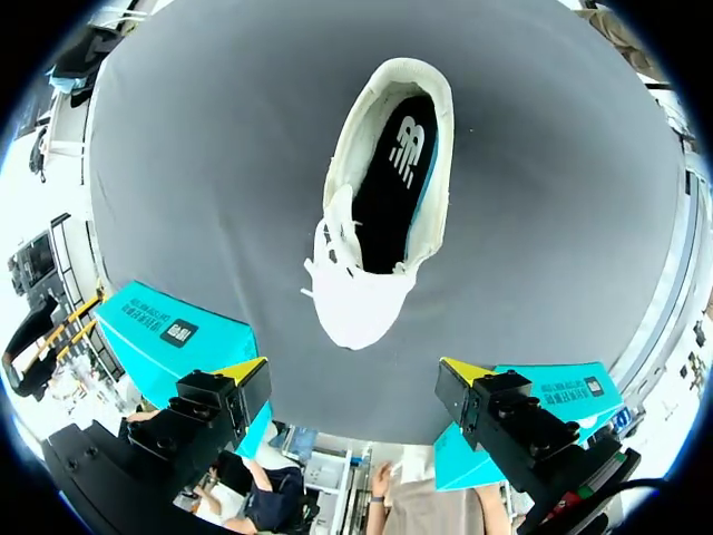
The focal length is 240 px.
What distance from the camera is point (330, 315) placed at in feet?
0.79

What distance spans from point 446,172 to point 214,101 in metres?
0.29

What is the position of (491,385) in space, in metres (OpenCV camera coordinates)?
(0.052, 0.042, 0.070)

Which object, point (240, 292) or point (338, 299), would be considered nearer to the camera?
point (338, 299)

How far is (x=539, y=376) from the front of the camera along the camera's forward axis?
0.28 metres

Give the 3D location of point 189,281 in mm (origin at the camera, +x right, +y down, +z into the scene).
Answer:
(-278, 14, 327)

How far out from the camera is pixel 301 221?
258 millimetres

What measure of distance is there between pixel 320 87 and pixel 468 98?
155mm

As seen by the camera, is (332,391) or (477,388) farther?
(332,391)

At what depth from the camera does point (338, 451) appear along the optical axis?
7.024 ft

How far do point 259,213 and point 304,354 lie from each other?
0.22 meters

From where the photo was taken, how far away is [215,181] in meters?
0.25

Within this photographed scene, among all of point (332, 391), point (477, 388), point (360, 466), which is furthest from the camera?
point (360, 466)

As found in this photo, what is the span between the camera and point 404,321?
0.30 meters

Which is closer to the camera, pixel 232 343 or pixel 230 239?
pixel 230 239

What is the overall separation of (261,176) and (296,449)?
2.09m

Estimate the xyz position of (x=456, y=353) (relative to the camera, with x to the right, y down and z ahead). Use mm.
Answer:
(150, 120, 311)

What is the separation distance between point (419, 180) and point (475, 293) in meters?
0.17

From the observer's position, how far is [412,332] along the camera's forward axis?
0.996 ft

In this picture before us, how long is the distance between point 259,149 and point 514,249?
0.32 metres

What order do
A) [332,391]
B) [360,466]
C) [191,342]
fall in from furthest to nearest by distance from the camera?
1. [360,466]
2. [332,391]
3. [191,342]

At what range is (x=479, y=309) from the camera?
0.27 metres

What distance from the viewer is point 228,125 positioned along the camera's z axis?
0.701 feet
